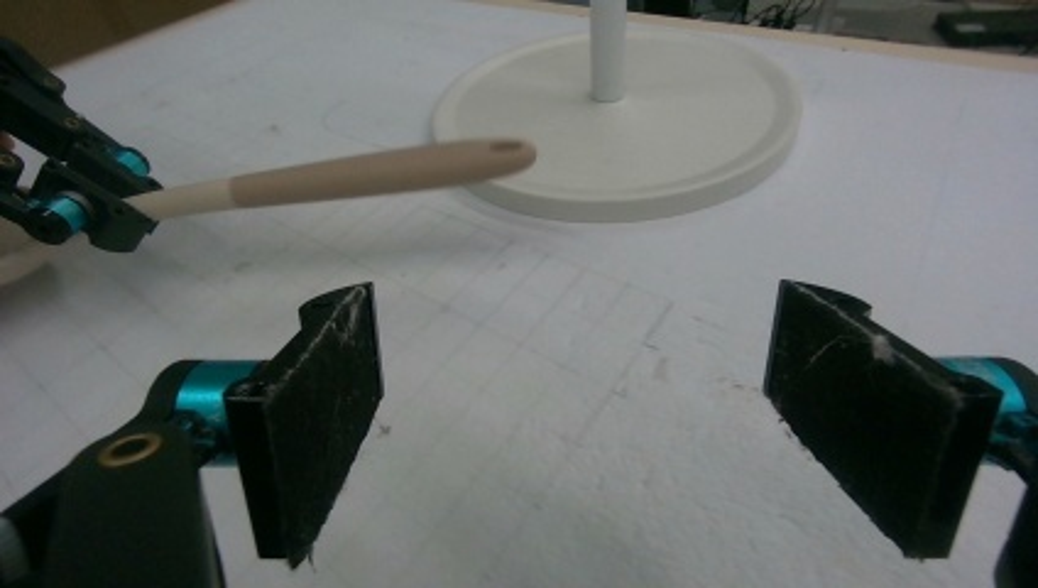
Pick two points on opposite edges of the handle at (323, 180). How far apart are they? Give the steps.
Physical size ≈ 16.8 cm
Opposite edges: (133, 205), (534, 153)
Size in the image = √((534 - 133)² + (205 - 153)²) = 404 px
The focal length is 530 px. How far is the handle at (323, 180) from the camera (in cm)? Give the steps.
Depth = focal length × physical size / size in the image = 530 × 16.8 / 404 = 22.0 cm
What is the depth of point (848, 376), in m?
0.08
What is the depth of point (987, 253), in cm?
20.8
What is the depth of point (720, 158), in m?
0.25
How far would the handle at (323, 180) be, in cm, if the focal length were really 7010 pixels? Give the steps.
Depth = focal length × physical size / size in the image = 7010 × 16.8 / 404 = 291.5 cm
